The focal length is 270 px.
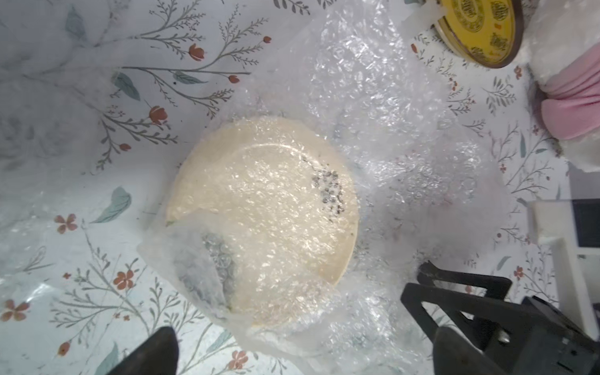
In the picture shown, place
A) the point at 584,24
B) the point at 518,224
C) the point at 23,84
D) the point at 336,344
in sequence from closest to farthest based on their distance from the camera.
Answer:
the point at 23,84 < the point at 336,344 < the point at 584,24 < the point at 518,224

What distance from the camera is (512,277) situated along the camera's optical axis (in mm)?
346

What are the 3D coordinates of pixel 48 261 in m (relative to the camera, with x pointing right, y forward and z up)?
(-0.159, 0.175, -0.044)

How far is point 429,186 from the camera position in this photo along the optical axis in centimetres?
28.5

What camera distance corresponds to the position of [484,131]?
32.7cm

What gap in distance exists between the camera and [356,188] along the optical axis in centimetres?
25.2

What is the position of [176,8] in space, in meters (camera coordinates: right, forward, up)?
(-0.091, 0.202, 0.124)

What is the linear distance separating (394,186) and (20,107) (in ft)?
0.945

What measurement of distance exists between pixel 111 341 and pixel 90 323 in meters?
0.018

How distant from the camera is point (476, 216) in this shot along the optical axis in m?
0.313

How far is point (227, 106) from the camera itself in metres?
0.214

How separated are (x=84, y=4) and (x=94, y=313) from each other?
193mm

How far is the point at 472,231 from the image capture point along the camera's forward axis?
310mm

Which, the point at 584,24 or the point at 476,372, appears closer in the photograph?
the point at 476,372

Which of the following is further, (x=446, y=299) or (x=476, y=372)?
(x=446, y=299)

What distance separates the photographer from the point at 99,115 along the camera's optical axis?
0.185 m

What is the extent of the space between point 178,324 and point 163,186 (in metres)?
0.096

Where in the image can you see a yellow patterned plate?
(474, 5)
